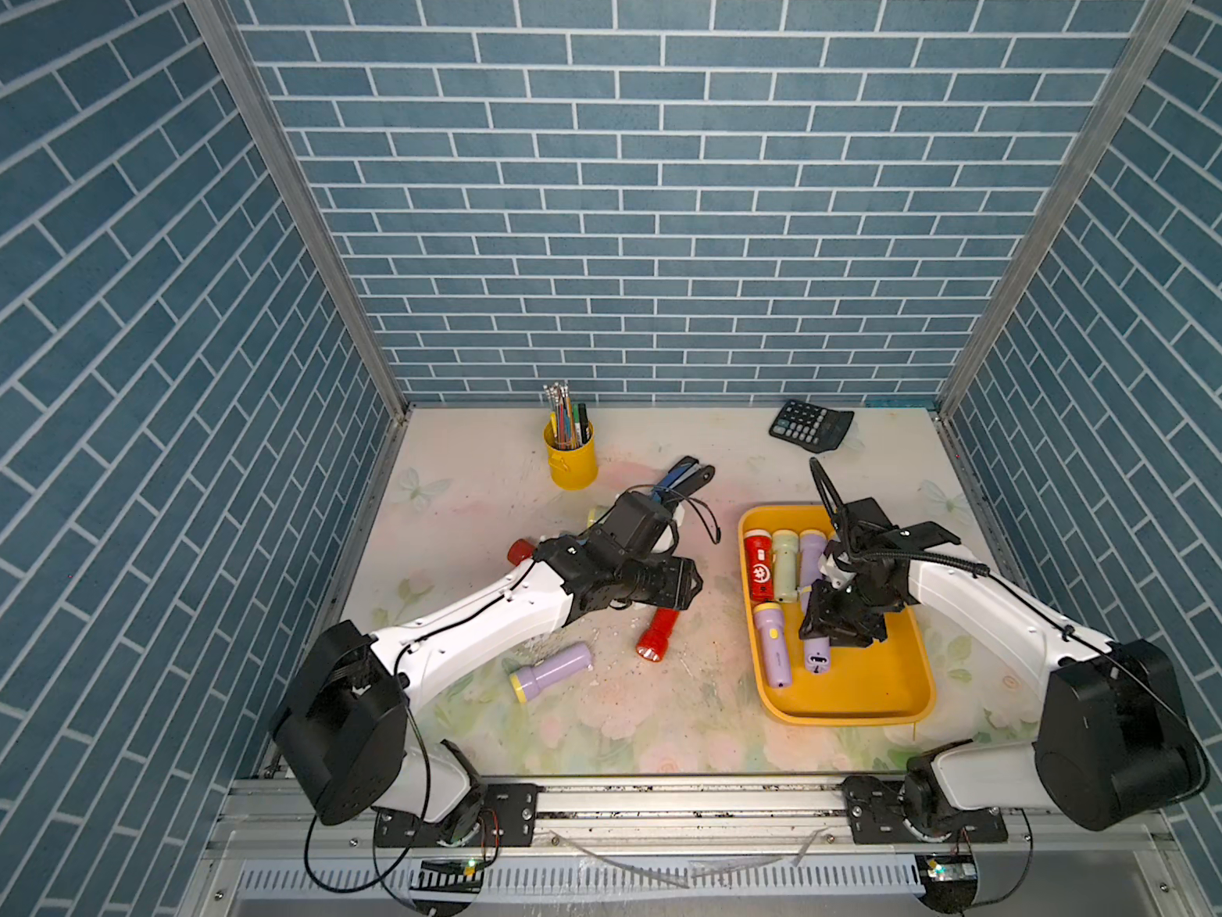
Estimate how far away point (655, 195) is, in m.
0.926
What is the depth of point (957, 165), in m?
0.903
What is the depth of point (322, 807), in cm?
41.8
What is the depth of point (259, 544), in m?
0.834
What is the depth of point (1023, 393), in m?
1.043
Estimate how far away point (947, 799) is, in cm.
63.5
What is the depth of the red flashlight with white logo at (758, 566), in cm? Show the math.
Edge pixels: (758, 531), (758, 602)
True span ≈ 12.3 cm
Span in the image = 602 - 531 = 71 px
Focal length ≈ 580 px
Depth = focal length · true span / span in the image = 580 · 12.3 / 71 = 100.5 cm
